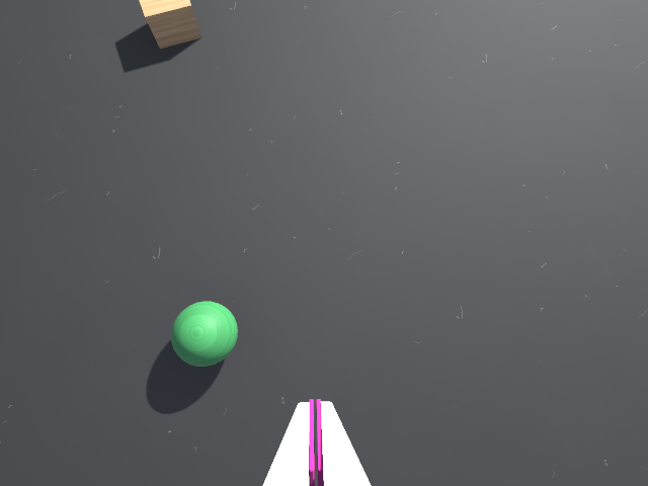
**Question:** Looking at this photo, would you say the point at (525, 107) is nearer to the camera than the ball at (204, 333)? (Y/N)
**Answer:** N

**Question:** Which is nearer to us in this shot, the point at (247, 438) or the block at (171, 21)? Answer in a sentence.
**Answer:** Depth-wise, of the point at (247, 438) and the block at (171, 21), the nearer is the point at (247, 438).

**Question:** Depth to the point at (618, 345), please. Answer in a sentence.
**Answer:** The estimated depth of the point at (618, 345) from the camera is 27.5 centimetres.

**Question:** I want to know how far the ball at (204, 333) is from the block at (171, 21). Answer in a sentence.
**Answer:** distance from the ball at (204, 333) to the block at (171, 21) is roughly 23.6 centimetres

